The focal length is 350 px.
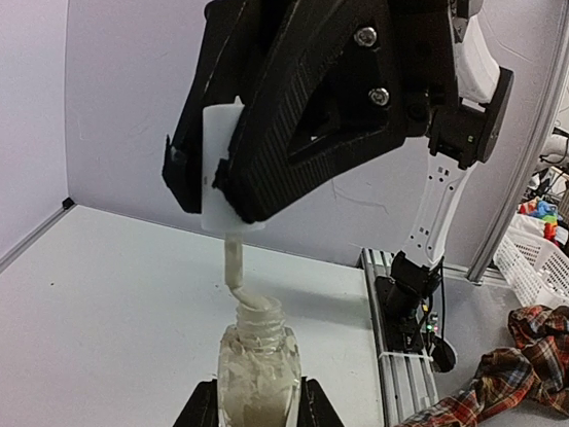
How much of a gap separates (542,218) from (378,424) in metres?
1.09

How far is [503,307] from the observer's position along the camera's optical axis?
0.72 metres

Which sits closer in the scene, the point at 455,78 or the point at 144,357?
the point at 455,78

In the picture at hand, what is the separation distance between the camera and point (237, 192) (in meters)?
0.07

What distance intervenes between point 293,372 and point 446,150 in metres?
0.44

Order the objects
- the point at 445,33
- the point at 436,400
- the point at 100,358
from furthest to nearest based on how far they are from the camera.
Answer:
1. the point at 436,400
2. the point at 100,358
3. the point at 445,33

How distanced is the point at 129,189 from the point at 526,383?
2.930 feet

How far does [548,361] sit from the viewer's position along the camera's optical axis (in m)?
0.47

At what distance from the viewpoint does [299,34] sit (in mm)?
77

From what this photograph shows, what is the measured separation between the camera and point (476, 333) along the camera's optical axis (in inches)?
24.46

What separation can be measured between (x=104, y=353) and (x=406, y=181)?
0.65 metres

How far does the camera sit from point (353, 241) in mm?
786

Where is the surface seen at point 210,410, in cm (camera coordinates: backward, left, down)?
(-7.7, 1.8, 4.9)

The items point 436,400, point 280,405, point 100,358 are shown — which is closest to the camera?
point 280,405

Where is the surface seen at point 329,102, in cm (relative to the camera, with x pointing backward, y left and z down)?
(-11.1, -1.5, -3.6)

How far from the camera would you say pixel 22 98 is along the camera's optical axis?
20.74 inches

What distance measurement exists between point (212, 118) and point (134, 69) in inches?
27.26

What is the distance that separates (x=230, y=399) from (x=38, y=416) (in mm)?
438

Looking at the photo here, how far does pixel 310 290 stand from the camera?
67.2 centimetres

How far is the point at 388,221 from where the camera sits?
29.75 inches

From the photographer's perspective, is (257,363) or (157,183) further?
(157,183)

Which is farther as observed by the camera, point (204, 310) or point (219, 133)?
point (204, 310)

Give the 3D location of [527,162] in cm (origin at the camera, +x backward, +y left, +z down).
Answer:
(-64.4, -53.8, -11.3)
